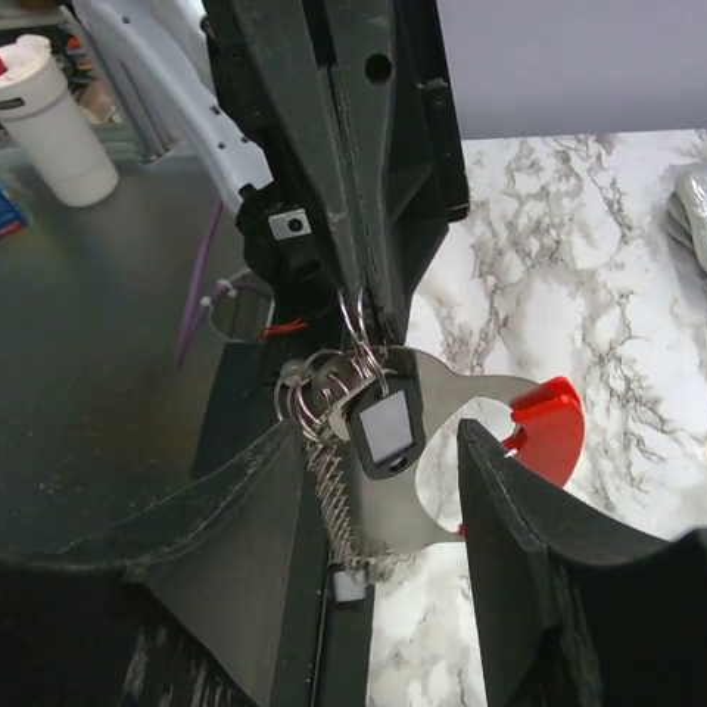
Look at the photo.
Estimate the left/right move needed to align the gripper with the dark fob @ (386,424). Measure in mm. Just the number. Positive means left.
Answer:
-2
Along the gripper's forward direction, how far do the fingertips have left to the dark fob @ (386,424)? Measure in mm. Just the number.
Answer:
5
